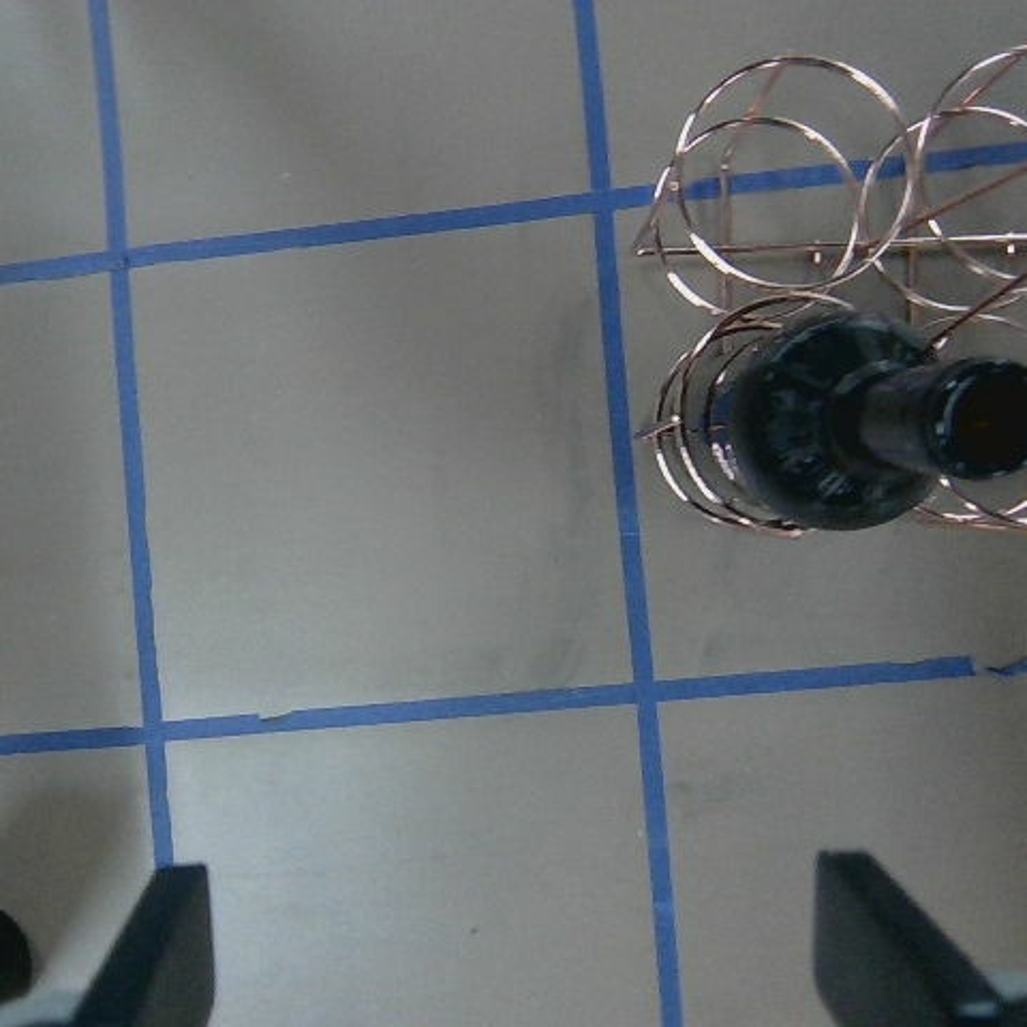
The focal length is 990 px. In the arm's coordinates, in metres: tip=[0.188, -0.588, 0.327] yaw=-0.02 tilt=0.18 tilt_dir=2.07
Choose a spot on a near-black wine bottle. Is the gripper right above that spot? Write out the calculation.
Near-black wine bottle: at (848, 426)
Going straight down, the gripper lands at: (519, 672)
Gap right in the picture ~ 0.094 m
Gap up in the picture ~ 0.089 m
Picture right, in the arm's axes = (cos(yaw), sin(yaw)) = (cos(-0.02), sin(-0.02)) = (1.000, -0.020)
Picture up, in the arm's axes = (-sin(yaw), cos(yaw)) = (0.020, 1.000)
Move = gap right * picture right + gap up * picture up = 0.094 * (1.000, -0.020) + 0.089 * (0.020, 1.000) = (0.096, 0.087) m
Goal = tip + move = (0.188, -0.588) + (0.096, 0.087) = (0.284, -0.501) m
Distance to move = sqrt(0.096**2 + 0.087**2) = 0.130 m
Lined up (within 0.02 m)? 0.130 >= 0.02, so no
